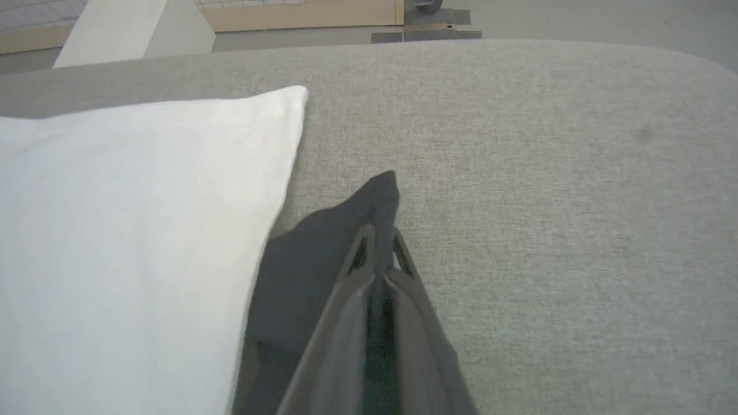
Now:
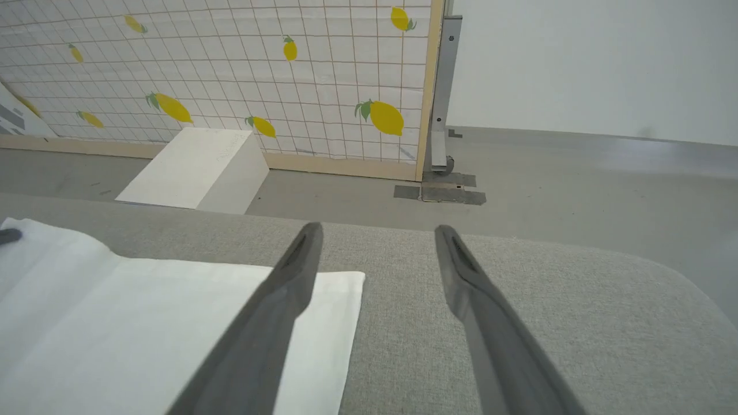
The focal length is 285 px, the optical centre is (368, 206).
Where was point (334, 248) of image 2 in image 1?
[268, 69]
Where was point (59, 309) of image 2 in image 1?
out of view
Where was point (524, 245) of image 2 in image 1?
[532, 41]
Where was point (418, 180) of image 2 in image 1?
[400, 22]
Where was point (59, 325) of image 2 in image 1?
out of view
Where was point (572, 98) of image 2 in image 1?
out of view
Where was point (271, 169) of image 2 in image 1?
[217, 33]
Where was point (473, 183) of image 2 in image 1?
[467, 20]
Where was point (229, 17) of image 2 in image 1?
out of view
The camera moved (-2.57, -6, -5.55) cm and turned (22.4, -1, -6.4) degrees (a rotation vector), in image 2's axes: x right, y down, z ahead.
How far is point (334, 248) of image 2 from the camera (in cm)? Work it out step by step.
Same point in image 1: (268, 69)
Lens distortion: small
With the camera's turn undone = (268, 69) rotated by (-22.4, 1, 6.4) degrees = (292, 181)
Disparity in y = 181 − 248 = -67 px
Pixels from centre = 181 − 206 = -25 px
Depth = (focal length × move down − pixels from centre × move ahead) ÷ disparity = (285 × (-6) − (-25) × (-5.55)) ÷ (-67) = (-1710 − 138.75) ÷ (-67) = -1848.75 ÷ (-67) = 27.6 cm
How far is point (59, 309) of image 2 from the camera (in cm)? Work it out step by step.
Same point in image 1: out of view, so can't triangulate
Depth ≈ 22.5 cm
